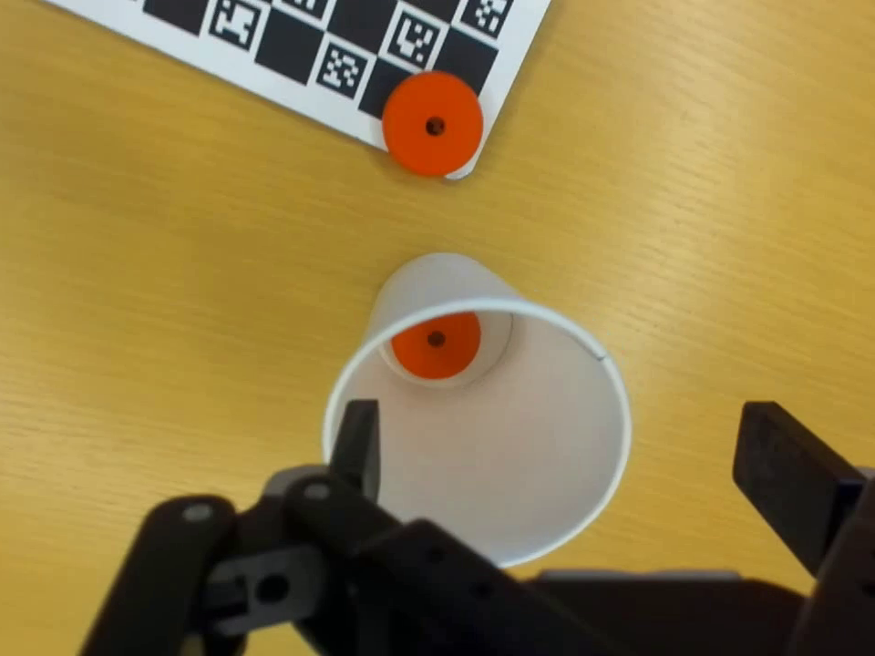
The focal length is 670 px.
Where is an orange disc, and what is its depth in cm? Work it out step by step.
Position in the image: (434, 121)
Endpoints: (432, 71), (432, 175)
Span in pixels = 175 − 71 = 104 px
Physical span ≈ 3.6 cm
Depth = focal length × physical span / span in pixels = 670 × 3.6 / 104 = 23.2 cm
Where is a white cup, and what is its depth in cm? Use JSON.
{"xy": [502, 435], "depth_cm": 25.3}
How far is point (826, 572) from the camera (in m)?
0.088
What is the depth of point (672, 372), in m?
0.313
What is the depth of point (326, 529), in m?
0.104
